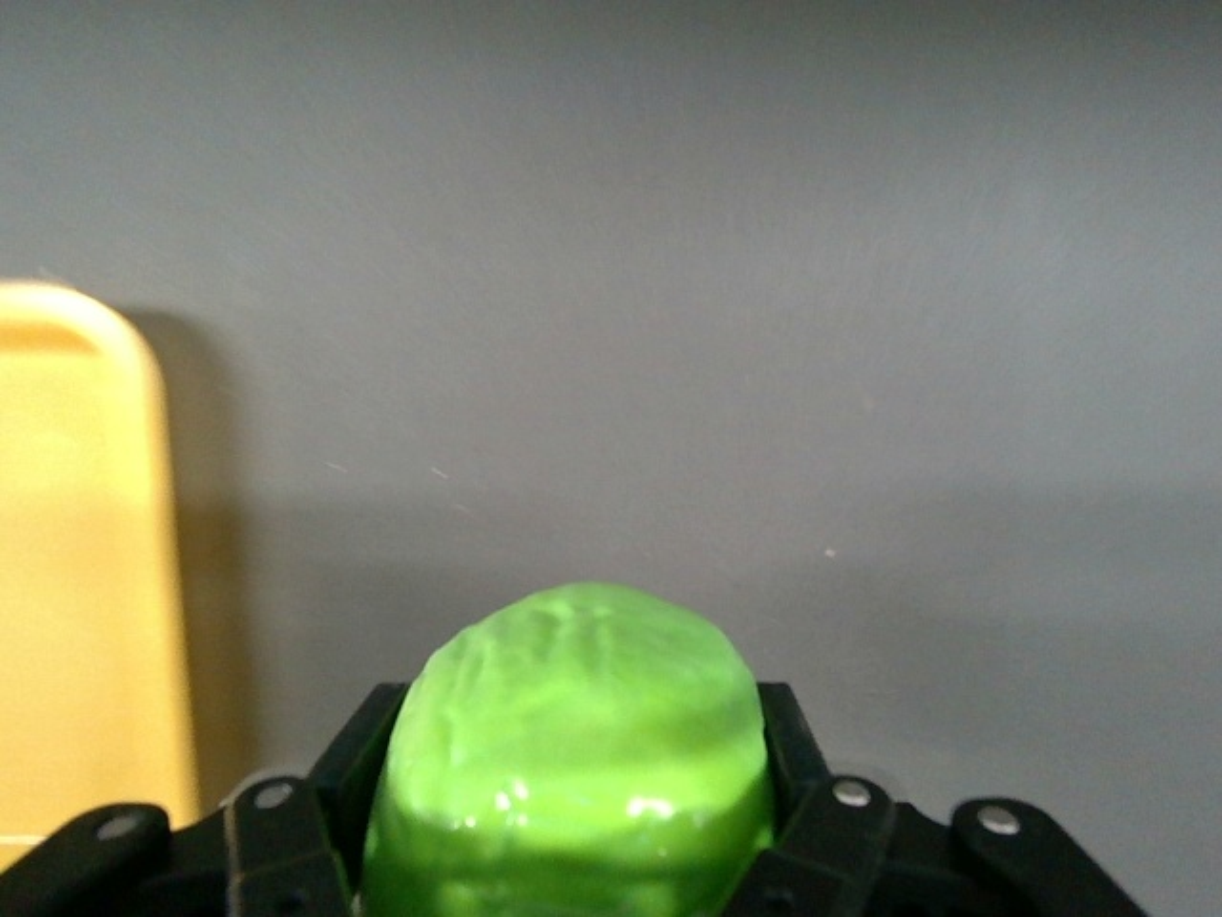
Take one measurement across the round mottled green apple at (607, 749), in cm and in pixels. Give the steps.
Physical size ≈ 6.3 cm
Opposite edges: (388, 749), (764, 749)
Size in the image = 764 - 388 = 376 px
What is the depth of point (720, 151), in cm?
28.2
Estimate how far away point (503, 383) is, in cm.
29.5
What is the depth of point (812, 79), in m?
0.278
